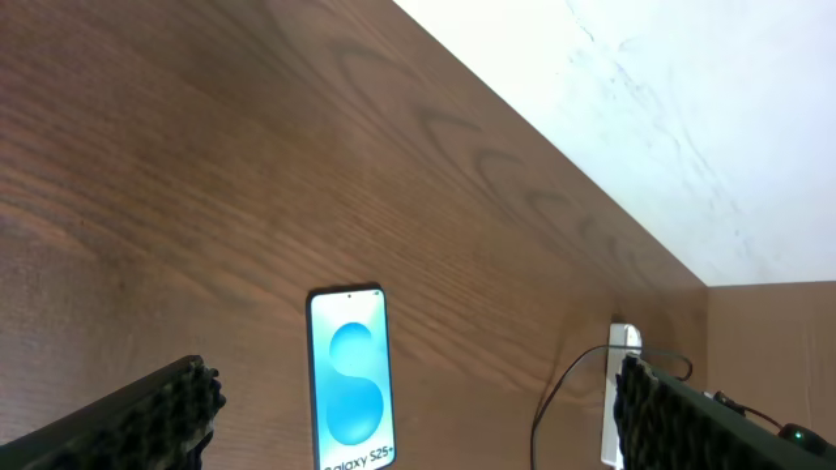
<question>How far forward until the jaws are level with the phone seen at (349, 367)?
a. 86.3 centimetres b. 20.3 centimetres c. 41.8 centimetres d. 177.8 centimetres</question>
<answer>b</answer>
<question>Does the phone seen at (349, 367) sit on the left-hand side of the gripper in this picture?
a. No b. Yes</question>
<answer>b</answer>
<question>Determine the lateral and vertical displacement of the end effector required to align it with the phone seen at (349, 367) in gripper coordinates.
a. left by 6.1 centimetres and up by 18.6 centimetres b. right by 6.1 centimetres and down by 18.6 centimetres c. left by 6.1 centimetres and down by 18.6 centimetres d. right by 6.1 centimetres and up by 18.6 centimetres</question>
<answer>c</answer>
